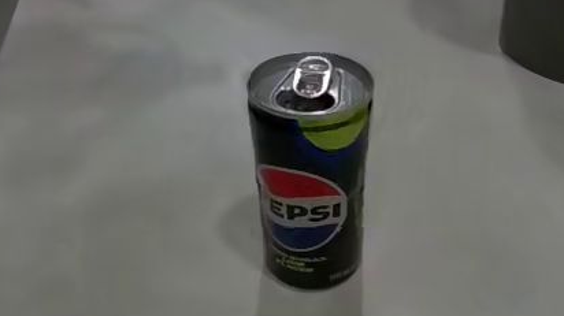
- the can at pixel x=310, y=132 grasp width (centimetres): 4.5
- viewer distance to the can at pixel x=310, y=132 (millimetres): 200
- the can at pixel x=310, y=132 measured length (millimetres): 107
